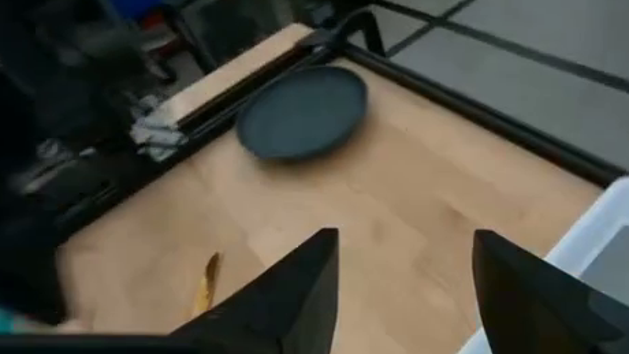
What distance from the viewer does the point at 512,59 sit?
6.234 ft

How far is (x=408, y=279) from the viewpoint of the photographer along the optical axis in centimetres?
42.4

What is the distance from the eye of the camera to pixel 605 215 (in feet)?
1.193

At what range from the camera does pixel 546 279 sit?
0.074 meters

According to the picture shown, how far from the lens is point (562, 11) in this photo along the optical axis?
2.017 meters

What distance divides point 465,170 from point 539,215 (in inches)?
3.84

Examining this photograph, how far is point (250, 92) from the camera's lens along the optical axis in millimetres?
743

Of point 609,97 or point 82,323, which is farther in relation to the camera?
point 609,97

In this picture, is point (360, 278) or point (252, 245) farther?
point (252, 245)

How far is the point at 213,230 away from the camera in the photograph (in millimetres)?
556

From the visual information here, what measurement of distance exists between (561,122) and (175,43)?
85.82 inches

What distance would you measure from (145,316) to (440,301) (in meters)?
0.315

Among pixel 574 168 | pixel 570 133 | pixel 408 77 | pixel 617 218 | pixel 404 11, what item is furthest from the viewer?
pixel 404 11

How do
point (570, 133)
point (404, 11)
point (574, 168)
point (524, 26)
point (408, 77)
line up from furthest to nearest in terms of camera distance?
1. point (404, 11)
2. point (524, 26)
3. point (570, 133)
4. point (408, 77)
5. point (574, 168)

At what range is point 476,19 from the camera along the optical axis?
7.212 feet

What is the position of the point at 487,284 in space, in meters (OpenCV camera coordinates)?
(0.037, 0.023, 0.092)

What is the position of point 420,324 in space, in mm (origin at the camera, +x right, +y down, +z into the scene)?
(95, 132, 390)

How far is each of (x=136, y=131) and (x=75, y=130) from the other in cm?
9.1

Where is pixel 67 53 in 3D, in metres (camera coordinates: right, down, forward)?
(-0.288, -0.146, 0.555)

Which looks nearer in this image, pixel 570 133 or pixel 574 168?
pixel 574 168

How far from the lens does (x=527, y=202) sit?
432 mm

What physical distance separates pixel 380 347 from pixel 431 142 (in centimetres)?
25.5

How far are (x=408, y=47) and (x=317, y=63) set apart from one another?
1.668 m
